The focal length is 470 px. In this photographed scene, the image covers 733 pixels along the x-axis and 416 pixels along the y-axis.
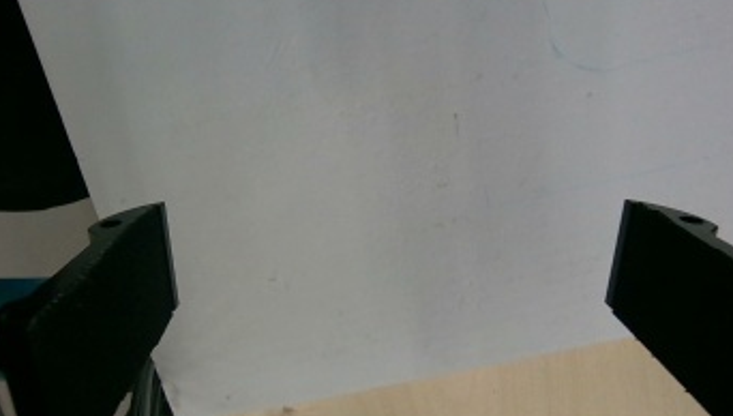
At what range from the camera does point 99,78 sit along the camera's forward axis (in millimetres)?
265

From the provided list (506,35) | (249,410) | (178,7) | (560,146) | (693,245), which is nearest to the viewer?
(693,245)

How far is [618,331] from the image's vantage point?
0.347 meters

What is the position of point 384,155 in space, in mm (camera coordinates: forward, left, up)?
(294, -11, 33)

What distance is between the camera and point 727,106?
0.996 feet

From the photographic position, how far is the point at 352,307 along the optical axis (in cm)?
32.4

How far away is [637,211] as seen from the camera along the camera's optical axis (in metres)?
0.092

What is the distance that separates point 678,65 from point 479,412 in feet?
0.935

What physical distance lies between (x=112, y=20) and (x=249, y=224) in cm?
14.5

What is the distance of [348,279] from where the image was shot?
317 millimetres

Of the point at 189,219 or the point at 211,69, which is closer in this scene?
the point at 211,69

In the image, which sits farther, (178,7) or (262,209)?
(262,209)

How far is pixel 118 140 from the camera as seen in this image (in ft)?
0.910

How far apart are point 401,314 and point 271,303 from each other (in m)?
0.090

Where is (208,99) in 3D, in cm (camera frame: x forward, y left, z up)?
(27.5, 9.6, 6.6)

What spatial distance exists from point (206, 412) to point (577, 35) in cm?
35.8

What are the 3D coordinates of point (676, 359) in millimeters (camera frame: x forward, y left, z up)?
(85, -54, -26)

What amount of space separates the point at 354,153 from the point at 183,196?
0.113 meters

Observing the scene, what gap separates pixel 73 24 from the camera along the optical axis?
0.838 feet

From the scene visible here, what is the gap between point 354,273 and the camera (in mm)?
316

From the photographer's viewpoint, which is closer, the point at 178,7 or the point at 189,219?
the point at 178,7

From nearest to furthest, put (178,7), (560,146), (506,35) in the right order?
(178,7), (506,35), (560,146)

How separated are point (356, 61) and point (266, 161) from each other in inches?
3.26
